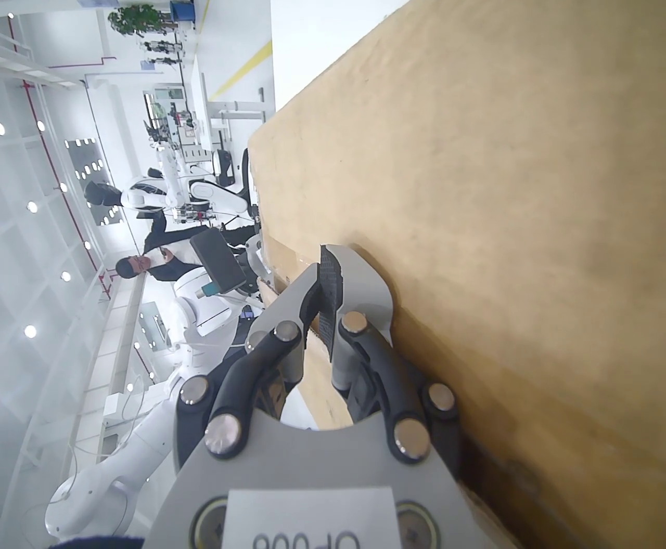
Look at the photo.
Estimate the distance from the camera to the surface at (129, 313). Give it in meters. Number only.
5.78
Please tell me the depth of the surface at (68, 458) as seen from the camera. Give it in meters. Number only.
3.61
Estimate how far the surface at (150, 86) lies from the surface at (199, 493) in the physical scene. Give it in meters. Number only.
7.70
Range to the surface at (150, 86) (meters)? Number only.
5.34
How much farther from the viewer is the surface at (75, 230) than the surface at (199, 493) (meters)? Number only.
5.45
